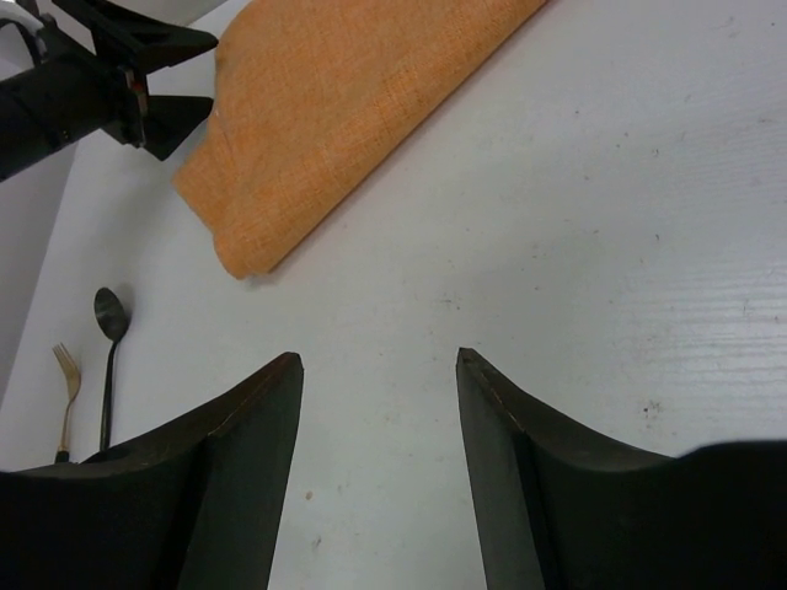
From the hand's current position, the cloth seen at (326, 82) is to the left.
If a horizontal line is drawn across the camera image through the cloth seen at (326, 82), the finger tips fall below it.
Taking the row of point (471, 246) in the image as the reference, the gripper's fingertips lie below it.
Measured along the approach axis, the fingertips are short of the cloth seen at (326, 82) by 29 cm.
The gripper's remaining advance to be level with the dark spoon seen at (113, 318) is 20 cm.
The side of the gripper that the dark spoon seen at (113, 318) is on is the left.
